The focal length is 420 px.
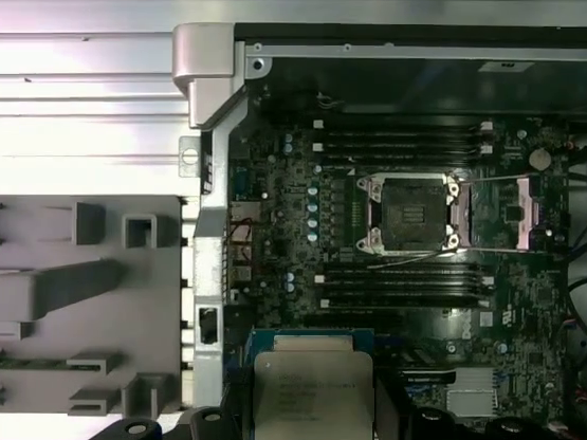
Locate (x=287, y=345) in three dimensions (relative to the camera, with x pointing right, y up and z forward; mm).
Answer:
(-2, -44, 147)

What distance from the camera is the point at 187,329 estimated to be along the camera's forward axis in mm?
398

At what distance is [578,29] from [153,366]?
41.2 centimetres

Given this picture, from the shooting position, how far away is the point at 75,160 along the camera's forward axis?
0.400m

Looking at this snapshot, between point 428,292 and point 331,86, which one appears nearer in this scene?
point 331,86

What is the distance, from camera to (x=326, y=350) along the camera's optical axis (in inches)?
5.80

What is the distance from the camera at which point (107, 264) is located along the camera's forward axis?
383 millimetres

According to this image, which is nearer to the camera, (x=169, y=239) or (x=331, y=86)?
(x=331, y=86)

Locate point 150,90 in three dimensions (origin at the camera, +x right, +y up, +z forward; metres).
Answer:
(-0.137, 0.125, 0.401)

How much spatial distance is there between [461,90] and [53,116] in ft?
1.215

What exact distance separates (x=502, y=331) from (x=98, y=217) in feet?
1.274

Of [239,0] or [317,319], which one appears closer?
[317,319]

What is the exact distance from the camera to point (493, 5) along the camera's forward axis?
0.405m

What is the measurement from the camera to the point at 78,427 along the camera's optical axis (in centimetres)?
39.6

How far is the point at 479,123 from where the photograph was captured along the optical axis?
37.7cm

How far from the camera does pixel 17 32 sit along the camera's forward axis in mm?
402

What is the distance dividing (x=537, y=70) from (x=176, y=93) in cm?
30.2

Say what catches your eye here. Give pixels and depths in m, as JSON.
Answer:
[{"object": "socket", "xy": [411, 212], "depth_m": 0.380}, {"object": "cpu", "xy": [311, 403], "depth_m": 0.144}]
